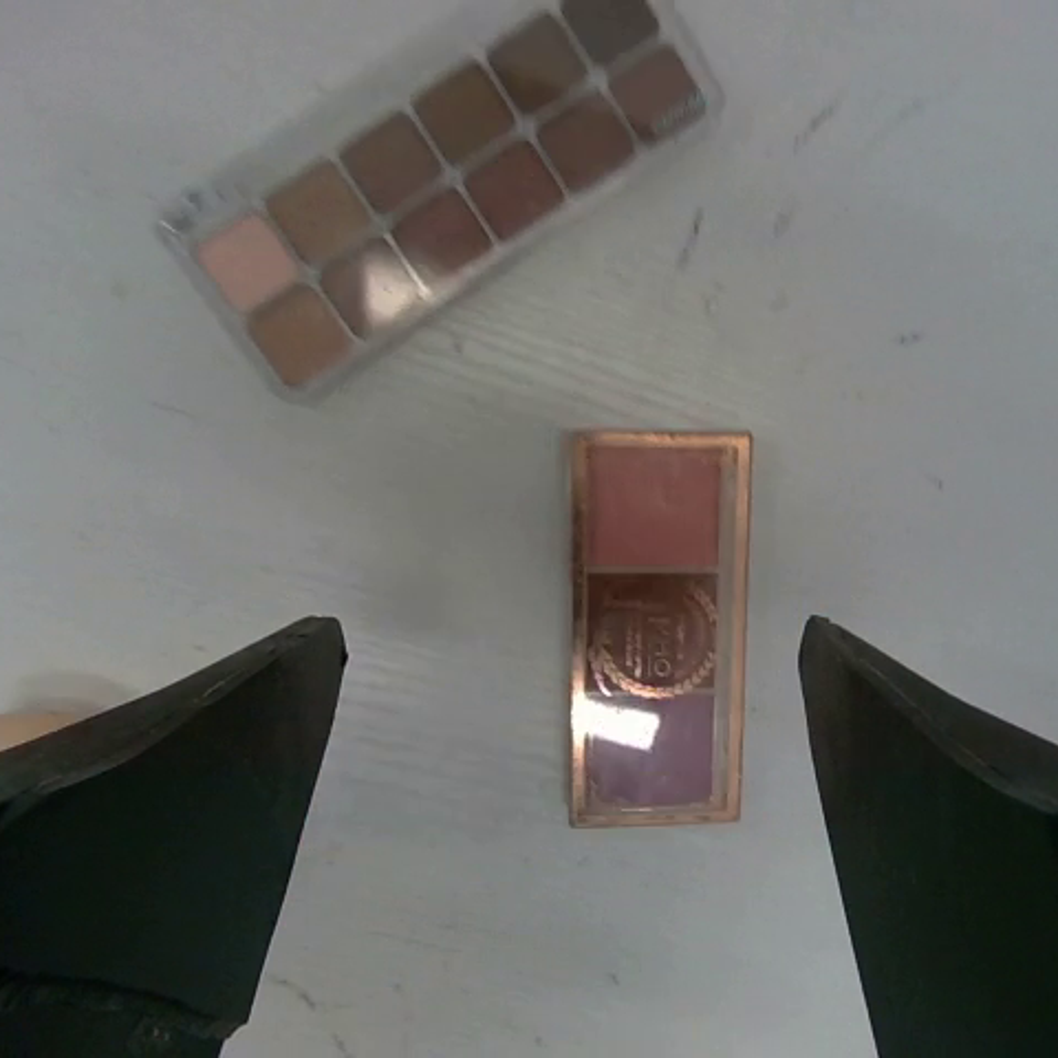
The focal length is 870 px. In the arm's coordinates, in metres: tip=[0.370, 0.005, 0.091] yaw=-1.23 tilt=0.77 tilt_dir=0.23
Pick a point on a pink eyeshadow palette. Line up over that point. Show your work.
Pink eyeshadow palette: pixel (660, 501)
Where the gripper would land: (549, 570)
Offset right in the image ≈ 0.028 m
Offset up in the image ≈ 0.019 m
Image right, in the arm's axes = (cos(yaw), sin(yaw)) = (cos(-1.23), sin(-1.23)) = (0.334, -0.942)
Image up, in the arm's axes = (-sin(yaw), cos(yaw)) = (0.942, 0.334)
Move = offset right × image right + offset up × image up = 0.028 × (0.334, -0.942) + 0.019 × (0.942, 0.334) = (0.027, -0.020) m
Target = tip + move = (0.370, 0.005) + (0.027, -0.020) = (0.397, -0.015) m
Distance to move = √(0.027² + (-0.020)²) = 0.034 m
Lined up before the move (within 0.02 m)? 0.034 ≥ 0.02, so no
